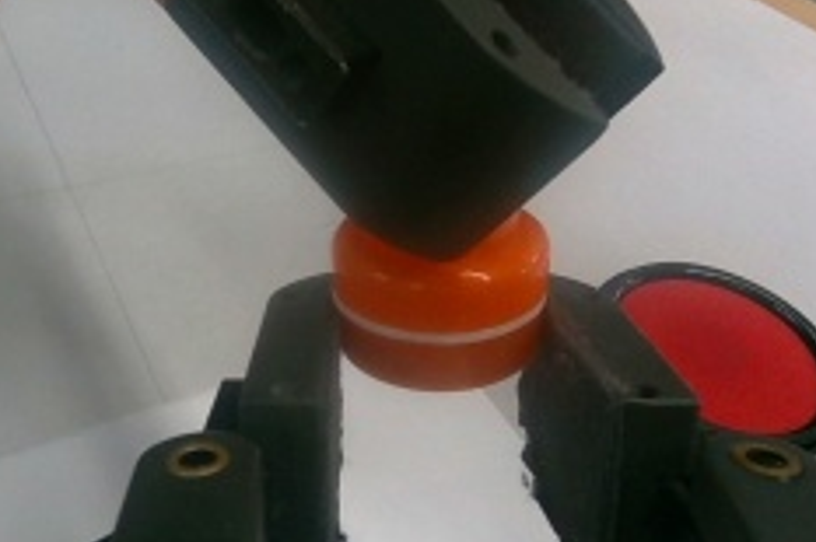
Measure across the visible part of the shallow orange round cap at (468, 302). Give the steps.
Real size ≈ 2.1 cm
Edges: (342, 308), (545, 299)
Size in the image = √((545 − 342)² + (308 − 299)²) = 203 px
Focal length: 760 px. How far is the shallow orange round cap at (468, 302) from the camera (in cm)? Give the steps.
Depth = focal length × real size ÷ size in the image = 760 × 2.1 ÷ 203 = 7.9 cm
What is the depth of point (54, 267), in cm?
21.2
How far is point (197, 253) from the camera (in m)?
0.223
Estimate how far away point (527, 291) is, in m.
0.081
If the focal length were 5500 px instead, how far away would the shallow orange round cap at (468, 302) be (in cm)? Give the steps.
Depth = focal length × real size ÷ size in the image = 5500 × 2.1 ÷ 203 = 56.9 cm
